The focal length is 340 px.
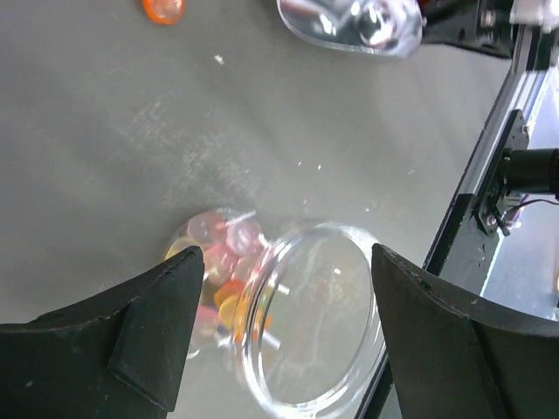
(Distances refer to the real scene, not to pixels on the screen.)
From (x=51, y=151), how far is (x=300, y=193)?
0.157 metres

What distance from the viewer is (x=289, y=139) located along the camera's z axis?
0.246 m

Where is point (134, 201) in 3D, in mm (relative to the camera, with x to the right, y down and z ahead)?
(-80, -5, 182)

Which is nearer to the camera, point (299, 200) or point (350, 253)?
point (299, 200)

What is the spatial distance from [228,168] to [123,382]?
153mm

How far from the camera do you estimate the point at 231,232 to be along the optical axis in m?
0.221

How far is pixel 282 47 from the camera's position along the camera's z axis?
23.5cm

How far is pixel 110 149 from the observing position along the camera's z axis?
172 mm

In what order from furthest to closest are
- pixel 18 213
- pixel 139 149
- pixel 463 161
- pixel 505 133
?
pixel 505 133
pixel 463 161
pixel 139 149
pixel 18 213

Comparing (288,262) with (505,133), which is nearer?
(288,262)

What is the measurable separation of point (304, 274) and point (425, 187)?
19.1 centimetres

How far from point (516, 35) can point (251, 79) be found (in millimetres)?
148

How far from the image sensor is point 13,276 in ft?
0.497

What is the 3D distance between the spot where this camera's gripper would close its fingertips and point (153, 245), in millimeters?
85

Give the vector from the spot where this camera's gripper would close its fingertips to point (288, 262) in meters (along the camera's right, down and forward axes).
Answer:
(0.003, 0.020, 0.105)

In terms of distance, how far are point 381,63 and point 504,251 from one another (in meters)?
0.403

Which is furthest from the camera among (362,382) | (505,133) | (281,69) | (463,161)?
(505,133)

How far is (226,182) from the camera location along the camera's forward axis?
0.217 m

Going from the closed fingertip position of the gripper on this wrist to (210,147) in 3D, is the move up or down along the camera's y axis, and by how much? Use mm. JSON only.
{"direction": "up", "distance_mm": 57}

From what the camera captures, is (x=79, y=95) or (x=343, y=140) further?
(x=343, y=140)

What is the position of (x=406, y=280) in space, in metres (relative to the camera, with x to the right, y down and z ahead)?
(0.037, 0.021, 0.103)

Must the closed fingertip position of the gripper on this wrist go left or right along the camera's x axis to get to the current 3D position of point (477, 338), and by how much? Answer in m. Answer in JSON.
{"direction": "right", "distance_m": 0.036}

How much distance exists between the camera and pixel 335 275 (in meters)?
0.290

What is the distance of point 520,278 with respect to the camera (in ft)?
1.975

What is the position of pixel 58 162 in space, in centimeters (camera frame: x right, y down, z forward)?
(-10.6, -2.2, 15.9)

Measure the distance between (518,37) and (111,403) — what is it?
0.734 ft

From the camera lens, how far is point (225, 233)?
0.218 metres
